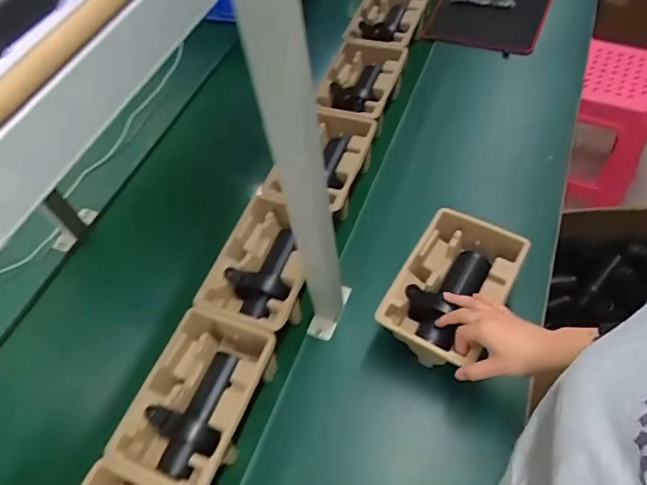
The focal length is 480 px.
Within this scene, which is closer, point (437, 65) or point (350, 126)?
point (350, 126)

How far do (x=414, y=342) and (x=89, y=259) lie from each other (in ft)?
2.28

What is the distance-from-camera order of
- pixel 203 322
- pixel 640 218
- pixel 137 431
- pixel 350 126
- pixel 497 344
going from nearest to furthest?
pixel 497 344 → pixel 137 431 → pixel 203 322 → pixel 350 126 → pixel 640 218

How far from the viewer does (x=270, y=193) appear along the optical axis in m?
0.81

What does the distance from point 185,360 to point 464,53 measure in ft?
2.83

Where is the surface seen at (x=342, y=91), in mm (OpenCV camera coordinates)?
(38, -299, 950)

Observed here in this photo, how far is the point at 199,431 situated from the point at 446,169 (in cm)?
83.7

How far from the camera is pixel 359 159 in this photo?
2.789 ft

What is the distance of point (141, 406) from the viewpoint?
646 mm

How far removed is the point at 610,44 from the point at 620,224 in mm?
518

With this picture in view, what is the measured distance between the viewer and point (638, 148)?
132.2 centimetres

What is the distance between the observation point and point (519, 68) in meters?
1.11

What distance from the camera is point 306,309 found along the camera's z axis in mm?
790

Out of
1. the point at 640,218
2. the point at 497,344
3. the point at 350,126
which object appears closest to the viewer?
the point at 497,344

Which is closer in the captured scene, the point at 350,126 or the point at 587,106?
the point at 350,126

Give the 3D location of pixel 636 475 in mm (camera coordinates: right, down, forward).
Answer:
(154, 115, 237)

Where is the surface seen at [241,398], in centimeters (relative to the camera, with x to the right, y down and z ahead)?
(-10.9, 20.8, 64.1)

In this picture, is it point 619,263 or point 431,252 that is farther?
point 619,263

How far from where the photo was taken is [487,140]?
1217 millimetres

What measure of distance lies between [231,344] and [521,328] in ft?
1.38

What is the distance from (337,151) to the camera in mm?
860

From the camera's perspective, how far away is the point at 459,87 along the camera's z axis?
1057 millimetres

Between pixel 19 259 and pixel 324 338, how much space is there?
0.59m
